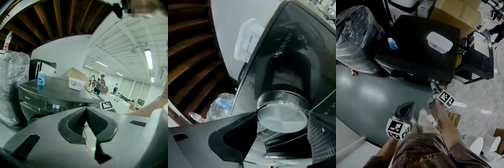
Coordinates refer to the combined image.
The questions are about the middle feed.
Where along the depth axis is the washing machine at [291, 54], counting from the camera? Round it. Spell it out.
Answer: six centimetres
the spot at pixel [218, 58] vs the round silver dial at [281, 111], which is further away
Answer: the spot at pixel [218, 58]
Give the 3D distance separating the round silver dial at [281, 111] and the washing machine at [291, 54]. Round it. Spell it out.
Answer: six centimetres
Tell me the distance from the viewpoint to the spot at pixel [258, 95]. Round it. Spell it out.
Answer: eleven centimetres
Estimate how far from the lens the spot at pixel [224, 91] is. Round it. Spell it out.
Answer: one hundred ninety-seven centimetres
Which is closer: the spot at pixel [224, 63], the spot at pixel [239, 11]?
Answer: the spot at pixel [239, 11]
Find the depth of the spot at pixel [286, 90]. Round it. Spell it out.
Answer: eight centimetres
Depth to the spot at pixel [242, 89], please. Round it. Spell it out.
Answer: eleven centimetres
